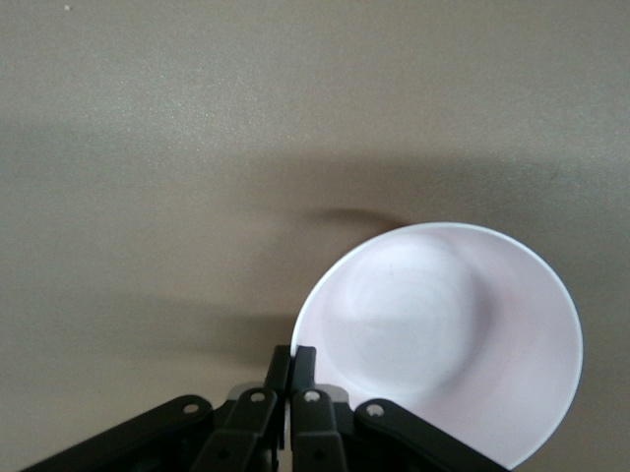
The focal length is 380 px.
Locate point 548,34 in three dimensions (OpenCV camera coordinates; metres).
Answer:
(0.099, -0.088, 0.162)

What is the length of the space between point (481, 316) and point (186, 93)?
0.571 feet

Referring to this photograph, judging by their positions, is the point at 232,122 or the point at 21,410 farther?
the point at 21,410

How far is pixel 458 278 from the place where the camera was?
0.186 metres

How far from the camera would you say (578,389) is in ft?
0.646

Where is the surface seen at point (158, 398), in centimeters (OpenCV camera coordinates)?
(-8.3, 8.3, 19.9)

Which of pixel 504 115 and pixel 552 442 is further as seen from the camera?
pixel 552 442

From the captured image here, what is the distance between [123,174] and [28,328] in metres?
0.096

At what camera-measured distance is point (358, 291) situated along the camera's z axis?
0.188 meters

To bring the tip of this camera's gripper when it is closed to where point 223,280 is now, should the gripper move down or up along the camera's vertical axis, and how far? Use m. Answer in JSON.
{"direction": "up", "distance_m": 0.043}

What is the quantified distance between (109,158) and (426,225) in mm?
144

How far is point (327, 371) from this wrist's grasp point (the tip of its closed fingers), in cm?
3.3

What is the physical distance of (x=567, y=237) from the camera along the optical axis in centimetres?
18.1

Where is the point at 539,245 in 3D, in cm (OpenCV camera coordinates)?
(10.6, 0.2, 18.1)

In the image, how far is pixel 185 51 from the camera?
164 mm

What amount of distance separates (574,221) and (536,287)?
43 millimetres

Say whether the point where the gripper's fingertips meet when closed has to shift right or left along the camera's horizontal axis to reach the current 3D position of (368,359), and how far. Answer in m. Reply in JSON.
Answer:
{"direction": "right", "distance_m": 0.037}

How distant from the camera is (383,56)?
0.165 m

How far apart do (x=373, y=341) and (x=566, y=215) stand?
4.35 inches

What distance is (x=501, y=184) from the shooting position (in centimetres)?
17.6

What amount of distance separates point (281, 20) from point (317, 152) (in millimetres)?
58

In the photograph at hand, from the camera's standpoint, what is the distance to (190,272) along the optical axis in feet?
0.606

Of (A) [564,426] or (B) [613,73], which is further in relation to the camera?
(A) [564,426]

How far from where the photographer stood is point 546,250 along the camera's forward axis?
0.597 feet

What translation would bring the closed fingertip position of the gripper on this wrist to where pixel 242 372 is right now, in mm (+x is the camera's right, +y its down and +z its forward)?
(-28, 6, 31)
